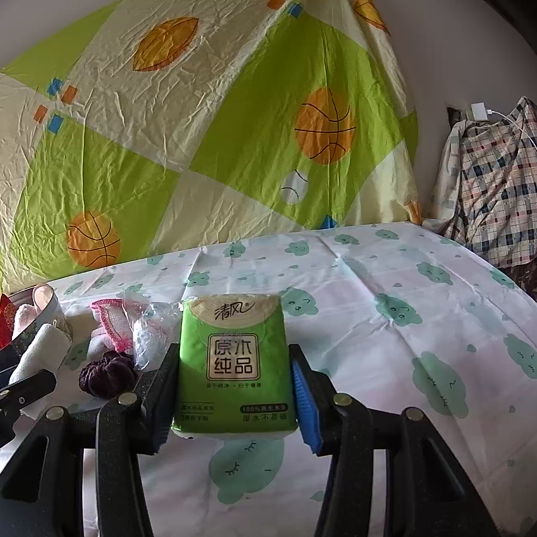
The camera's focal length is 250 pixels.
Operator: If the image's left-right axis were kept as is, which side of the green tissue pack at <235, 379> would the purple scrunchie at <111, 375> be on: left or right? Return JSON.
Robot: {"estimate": "left"}
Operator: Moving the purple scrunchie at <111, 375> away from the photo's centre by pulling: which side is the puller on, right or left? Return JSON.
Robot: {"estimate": "left"}
